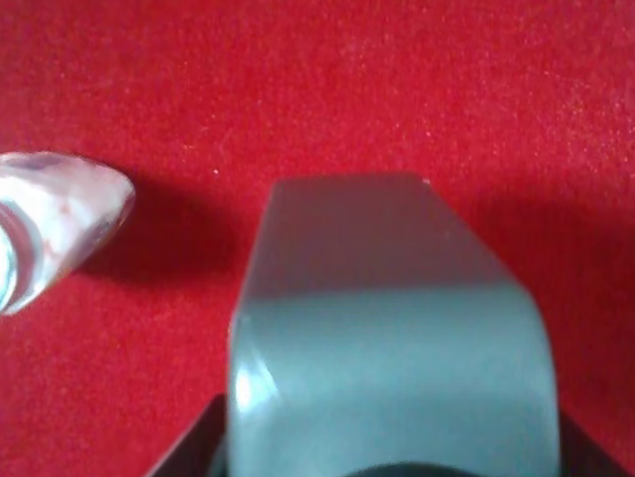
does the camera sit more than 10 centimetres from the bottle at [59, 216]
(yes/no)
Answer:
yes
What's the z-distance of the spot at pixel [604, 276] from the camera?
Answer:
roughly 27.0 centimetres
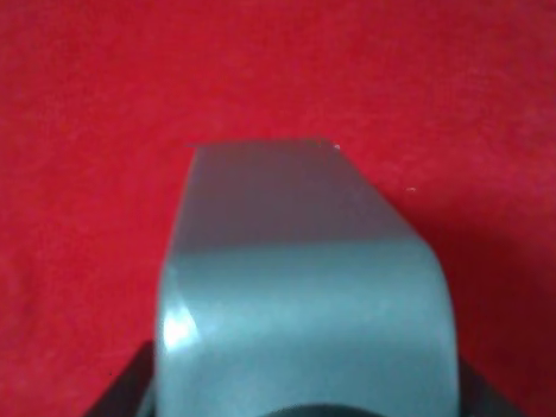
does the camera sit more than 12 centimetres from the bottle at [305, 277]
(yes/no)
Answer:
no
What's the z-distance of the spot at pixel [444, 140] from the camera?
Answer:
roughly 32.3 centimetres
